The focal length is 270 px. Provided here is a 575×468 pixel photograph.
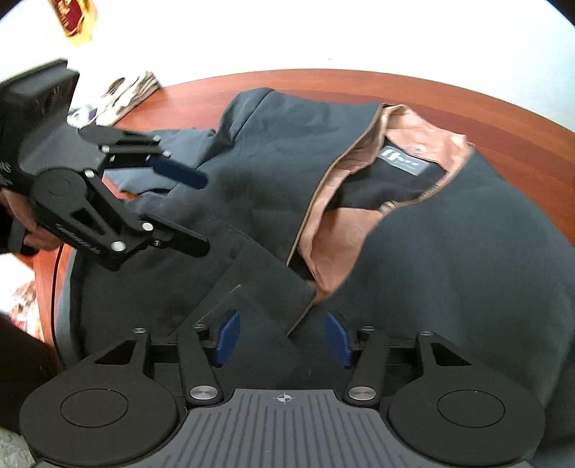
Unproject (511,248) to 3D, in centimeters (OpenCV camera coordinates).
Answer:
(14.5, -0.3, 12.6)

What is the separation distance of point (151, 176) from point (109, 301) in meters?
0.191

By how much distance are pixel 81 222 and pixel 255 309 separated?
13.9 cm

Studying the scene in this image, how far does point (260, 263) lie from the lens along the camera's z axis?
0.213 m

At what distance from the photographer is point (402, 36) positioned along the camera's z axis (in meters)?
0.289

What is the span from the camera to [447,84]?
30.9cm

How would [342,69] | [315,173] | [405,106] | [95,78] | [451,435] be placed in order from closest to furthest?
[451,435] < [315,173] < [405,106] < [342,69] < [95,78]

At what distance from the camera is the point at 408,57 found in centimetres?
31.7

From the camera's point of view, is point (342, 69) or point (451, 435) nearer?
point (451, 435)

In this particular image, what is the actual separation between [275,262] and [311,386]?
96 millimetres

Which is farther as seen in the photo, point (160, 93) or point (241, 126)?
point (160, 93)

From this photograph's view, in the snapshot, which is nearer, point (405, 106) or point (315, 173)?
point (315, 173)

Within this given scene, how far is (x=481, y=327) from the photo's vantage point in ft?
0.387

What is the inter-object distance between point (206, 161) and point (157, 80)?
826mm

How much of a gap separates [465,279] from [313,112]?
0.822 feet

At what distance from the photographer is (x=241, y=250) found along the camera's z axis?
8.97 inches

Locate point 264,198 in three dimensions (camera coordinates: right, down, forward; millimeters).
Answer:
(-20, -49, 240)

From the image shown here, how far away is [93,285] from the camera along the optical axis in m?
0.238

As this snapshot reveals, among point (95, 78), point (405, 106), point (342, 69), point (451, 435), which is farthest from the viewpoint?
point (95, 78)

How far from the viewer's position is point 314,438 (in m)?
0.044

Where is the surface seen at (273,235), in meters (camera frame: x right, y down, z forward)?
(-0.011, -0.014, 0.220)

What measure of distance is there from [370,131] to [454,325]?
21.8 cm

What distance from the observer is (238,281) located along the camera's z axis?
0.214 m
